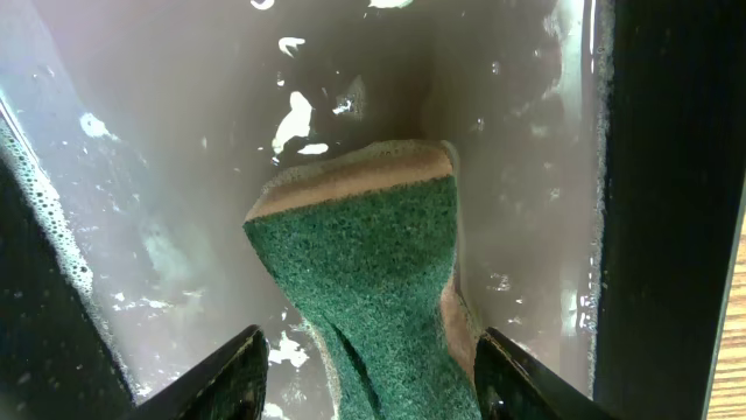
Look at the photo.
What is the up/down distance the TCP must travel in the tool frame to align with the black tray at <664, 175>?
Up: 40 millimeters
I need the offset from my fingertips to the green sponge at <363, 244> along my own left/right, up/down and forward/back axes.
Left: 1 millimeter, up: 28 millimeters and forward: 2 millimeters
How far do I shift left or right to line up with the black tray at <664, 175>?
Right: 72 millimeters
How far is the black tray at <664, 175> from me, looking through this camera?
About 91 millimeters
